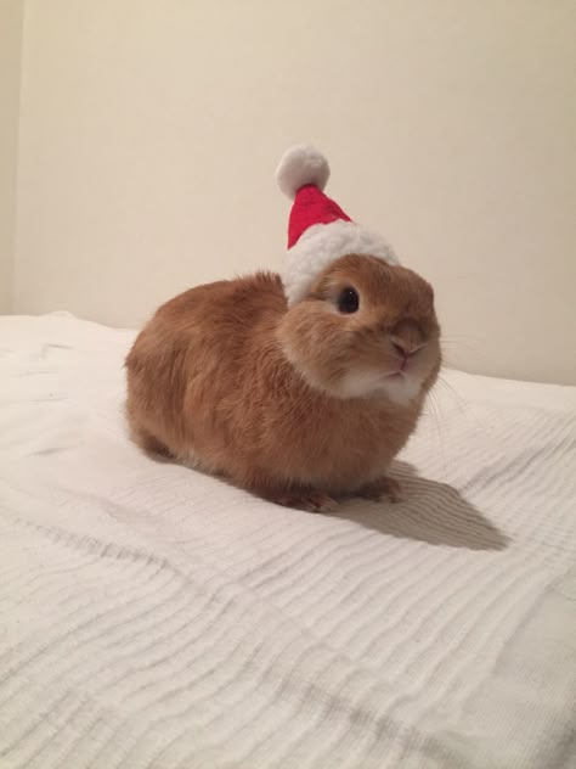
Question: Is the santa hat or the spot at pixel (441, 582) the nearer one?
Answer: The spot at pixel (441, 582) is closer to the camera.

Question: Work out how far the brown rabbit at (289, 377) is from the camera's viewpoint.
Answer: 55 centimeters.

Question: Between the spot at pixel (452, 643) and the white pom-pom, which is at greater depth?
Answer: The white pom-pom is farther.

Question: How far does the brown rabbit at (289, 377) sit from the white pom-pom at (301, 169)?
Answer: roughly 17 centimeters

